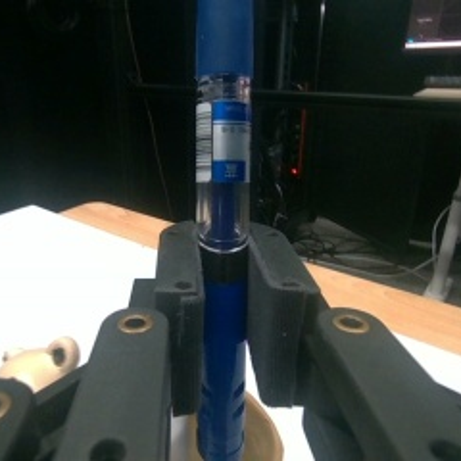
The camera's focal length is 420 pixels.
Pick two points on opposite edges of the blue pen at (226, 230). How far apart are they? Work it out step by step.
Real size ~ 1.1 cm
Edge pixels: (198, 230), (246, 230)
Size in the image = 246 - 198 = 48 px
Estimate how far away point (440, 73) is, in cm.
144.8
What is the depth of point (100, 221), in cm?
52.2
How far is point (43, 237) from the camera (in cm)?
44.9
